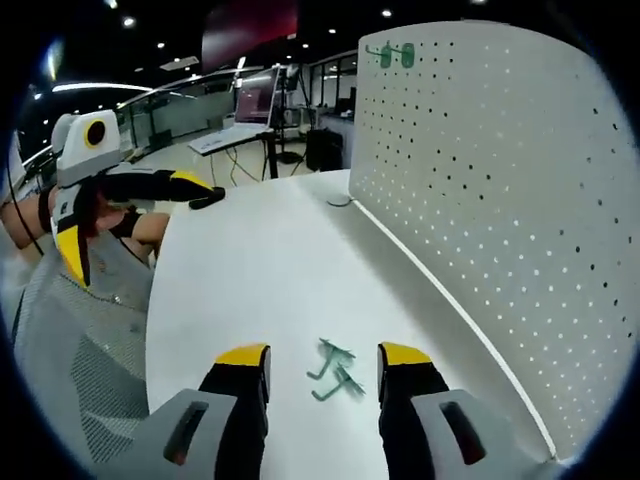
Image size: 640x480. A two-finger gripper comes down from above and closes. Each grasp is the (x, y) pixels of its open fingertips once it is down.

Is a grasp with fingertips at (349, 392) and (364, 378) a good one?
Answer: Yes

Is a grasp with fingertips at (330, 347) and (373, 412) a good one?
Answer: No

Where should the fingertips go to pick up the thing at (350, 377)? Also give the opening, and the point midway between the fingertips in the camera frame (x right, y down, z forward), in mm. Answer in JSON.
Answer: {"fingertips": [[340, 388], [359, 371]], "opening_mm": 26, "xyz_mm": [27, 134, 181]}

